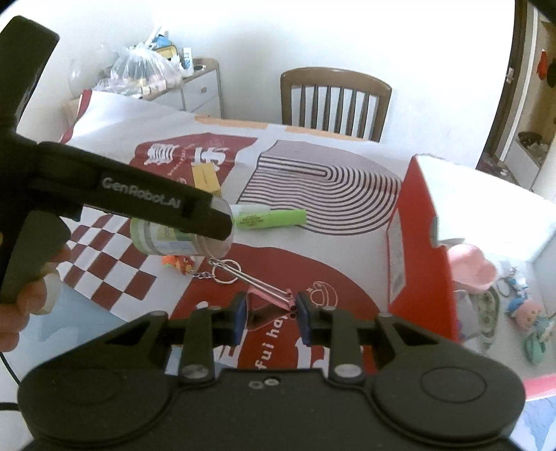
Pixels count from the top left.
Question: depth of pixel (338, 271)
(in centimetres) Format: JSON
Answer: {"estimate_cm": 25}

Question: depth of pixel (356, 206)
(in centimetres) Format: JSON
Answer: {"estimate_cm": 32}

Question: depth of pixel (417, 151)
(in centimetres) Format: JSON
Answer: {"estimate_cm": 101}

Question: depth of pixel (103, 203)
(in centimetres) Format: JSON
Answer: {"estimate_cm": 8}

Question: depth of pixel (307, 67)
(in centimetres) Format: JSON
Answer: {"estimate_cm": 86}

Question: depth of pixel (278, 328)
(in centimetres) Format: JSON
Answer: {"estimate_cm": 21}

